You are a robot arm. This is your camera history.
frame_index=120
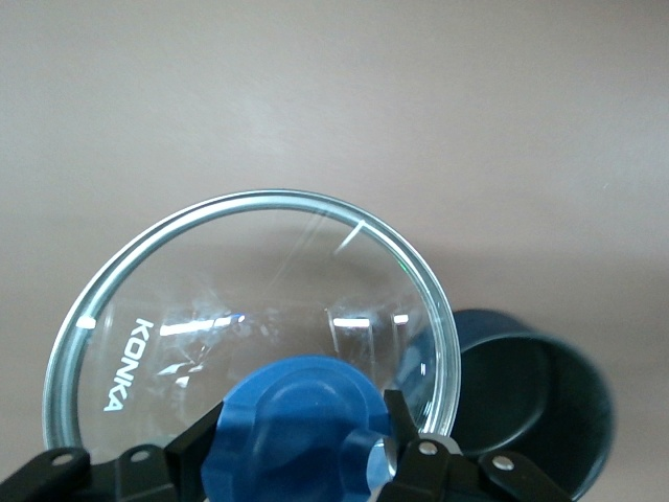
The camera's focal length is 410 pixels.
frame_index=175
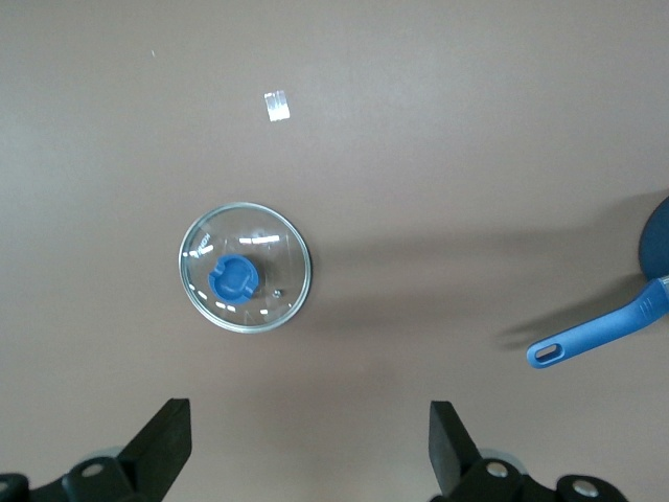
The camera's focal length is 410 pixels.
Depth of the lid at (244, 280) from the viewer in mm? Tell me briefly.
I'd estimate 478 millimeters.
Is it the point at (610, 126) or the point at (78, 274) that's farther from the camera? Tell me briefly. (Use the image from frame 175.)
That would be the point at (78, 274).
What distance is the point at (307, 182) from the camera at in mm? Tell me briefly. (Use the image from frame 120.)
It's about 358 millimeters away.
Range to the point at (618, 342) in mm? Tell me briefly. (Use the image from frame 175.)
Roughly 509 millimeters.
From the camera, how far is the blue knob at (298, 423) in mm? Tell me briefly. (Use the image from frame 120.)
The depth is 129 millimeters.
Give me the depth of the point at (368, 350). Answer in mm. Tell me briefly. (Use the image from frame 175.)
Roughly 537 millimeters.
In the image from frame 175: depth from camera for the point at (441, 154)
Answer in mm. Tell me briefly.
Looks like 474 millimeters.
